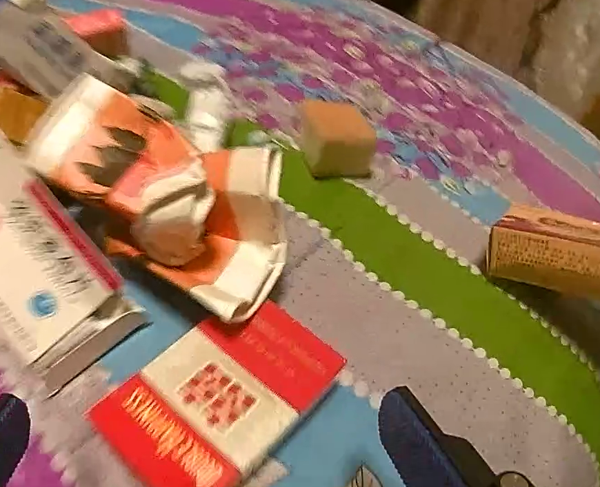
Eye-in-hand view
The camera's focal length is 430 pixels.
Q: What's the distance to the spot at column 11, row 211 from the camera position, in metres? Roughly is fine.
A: 0.14 m.
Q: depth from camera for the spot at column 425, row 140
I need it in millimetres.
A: 312 mm.
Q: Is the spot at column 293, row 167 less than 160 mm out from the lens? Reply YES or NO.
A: NO.
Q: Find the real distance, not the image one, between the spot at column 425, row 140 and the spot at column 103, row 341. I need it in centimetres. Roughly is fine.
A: 27 cm.
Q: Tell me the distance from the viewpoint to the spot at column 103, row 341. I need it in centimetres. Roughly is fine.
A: 16 cm.
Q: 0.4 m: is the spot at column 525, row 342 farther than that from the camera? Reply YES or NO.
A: NO.
